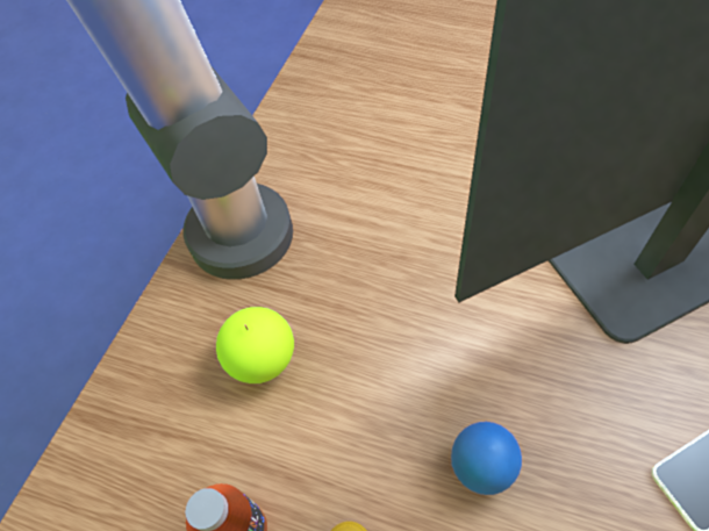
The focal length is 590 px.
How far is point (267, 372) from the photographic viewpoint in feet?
1.99

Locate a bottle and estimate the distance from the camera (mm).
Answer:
(226, 522), 481 mm

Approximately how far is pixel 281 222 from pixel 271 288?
0.08 m

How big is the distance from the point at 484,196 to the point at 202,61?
27.8 cm

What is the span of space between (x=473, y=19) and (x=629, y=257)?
498 mm

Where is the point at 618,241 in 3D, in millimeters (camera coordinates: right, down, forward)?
(322, -30, 700)

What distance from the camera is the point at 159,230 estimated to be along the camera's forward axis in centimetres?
168.1

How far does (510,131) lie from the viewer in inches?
14.50

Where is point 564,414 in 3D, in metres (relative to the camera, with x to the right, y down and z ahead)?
(0.219, 0.155, 0.604)

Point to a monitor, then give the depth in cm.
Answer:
(650, 100), 41.3 cm

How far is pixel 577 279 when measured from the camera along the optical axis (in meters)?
0.68

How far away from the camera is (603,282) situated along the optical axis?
671 mm

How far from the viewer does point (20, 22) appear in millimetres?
2241

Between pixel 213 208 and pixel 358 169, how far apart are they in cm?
23.4

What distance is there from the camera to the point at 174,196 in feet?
5.72

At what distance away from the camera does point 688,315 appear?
2.137 ft
